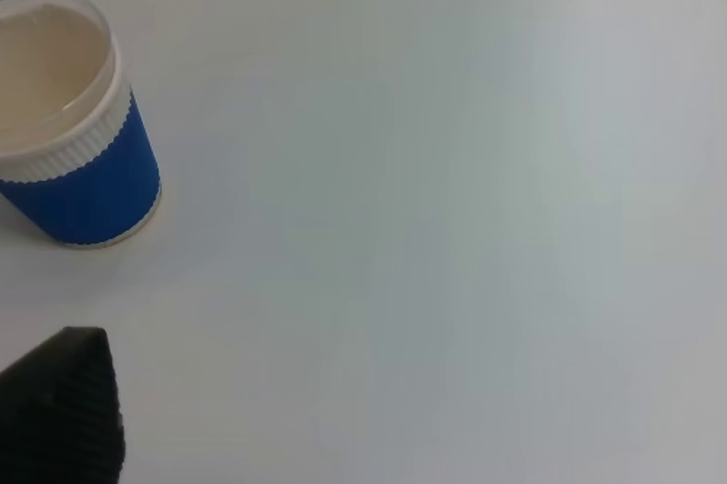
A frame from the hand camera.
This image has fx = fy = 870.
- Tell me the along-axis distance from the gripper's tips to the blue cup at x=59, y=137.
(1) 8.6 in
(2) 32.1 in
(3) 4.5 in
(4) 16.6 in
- (1)
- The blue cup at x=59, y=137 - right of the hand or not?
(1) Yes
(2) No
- (2)
